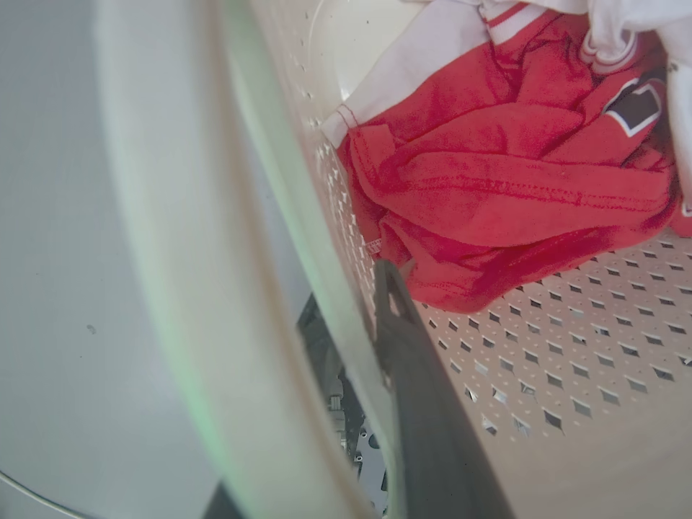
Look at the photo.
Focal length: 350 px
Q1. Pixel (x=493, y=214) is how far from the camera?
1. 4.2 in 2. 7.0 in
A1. 2

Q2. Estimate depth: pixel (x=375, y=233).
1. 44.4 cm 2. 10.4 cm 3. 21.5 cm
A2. 3

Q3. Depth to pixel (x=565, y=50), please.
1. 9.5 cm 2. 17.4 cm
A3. 2

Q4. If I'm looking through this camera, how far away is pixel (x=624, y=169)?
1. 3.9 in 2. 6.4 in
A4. 2

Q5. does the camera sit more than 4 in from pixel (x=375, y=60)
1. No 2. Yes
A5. 2

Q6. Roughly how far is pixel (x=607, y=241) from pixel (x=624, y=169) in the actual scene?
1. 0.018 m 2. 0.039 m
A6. 2

